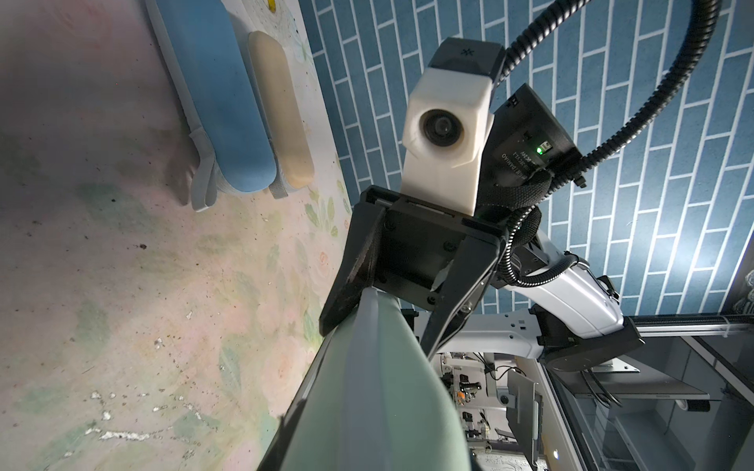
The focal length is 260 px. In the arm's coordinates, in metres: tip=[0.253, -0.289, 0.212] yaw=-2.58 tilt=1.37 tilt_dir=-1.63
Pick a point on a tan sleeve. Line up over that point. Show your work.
Tan sleeve: at (281, 109)
Going straight down, the gripper lands at: (51, 399)
Gap right in the image ≈ 0.074 m
Gap up in the image ≈ 0.302 m
Image right, in the arm's axes = (cos(yaw), sin(yaw)) = (cos(-2.58), sin(-2.58)) = (-0.846, -0.533)
Image up, in the arm's axes = (-sin(yaw), cos(yaw)) = (0.533, -0.846)
Move = gap right × image right + gap up × image up = 0.074 × (-0.846, -0.533) + 0.302 × (0.533, -0.846) = (0.098, -0.295) m
New position = tip + move = (0.253, -0.289) + (0.098, -0.295) = (0.351, -0.584) m
Length of the move = √(0.098² + (-0.295)²) = 0.311 m
Lined up already (within 0.02 m)? 0.311 ≥ 0.02, so no
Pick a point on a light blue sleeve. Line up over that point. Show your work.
Light blue sleeve: at (216, 93)
Going straight down, the gripper lands at: (51, 399)
Gap right in the image ≈ 0.000 m
Gap up in the image ≈ 0.231 m
Image right, in the arm's axes = (cos(yaw), sin(yaw)) = (cos(-2.58), sin(-2.58)) = (-0.846, -0.533)
Image up, in the arm's axes = (-sin(yaw), cos(yaw)) = (0.533, -0.846)
Move = gap right × image right + gap up × image up = 0.000 × (-0.846, -0.533) + 0.231 × (0.533, -0.846) = (0.123, -0.195) m
New position = tip + move = (0.253, -0.289) + (0.123, -0.195) = (0.376, -0.484) m
Length of the move = √(0.123² + (-0.195)²) = 0.231 m
Lined up already (within 0.02 m)? 0.231 ≥ 0.02, so no
